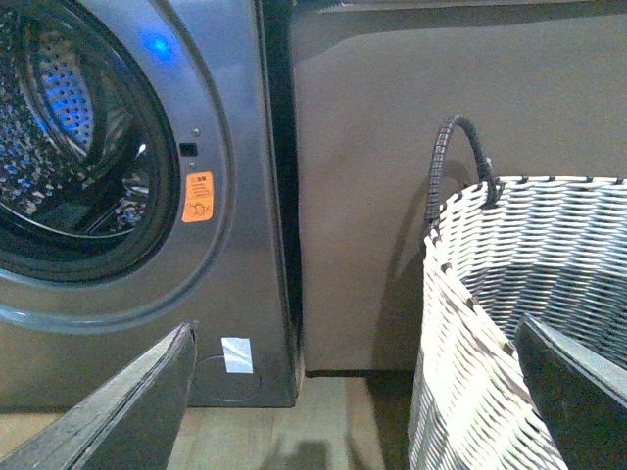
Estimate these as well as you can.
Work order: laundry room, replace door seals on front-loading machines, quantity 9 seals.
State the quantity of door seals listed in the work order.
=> The work order lists 9 seals.
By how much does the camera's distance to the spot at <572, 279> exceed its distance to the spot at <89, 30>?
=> 135 millimeters
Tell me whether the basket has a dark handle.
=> Yes, the basket has a dark handle.
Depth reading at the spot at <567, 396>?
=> 81 millimeters
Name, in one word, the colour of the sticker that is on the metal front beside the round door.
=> Orange
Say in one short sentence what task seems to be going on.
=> The robot seems to be doing laundry, with a basket near a front-loading washer or dryer.
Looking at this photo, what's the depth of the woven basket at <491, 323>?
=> 222 millimeters
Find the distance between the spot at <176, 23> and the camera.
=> 359 millimeters
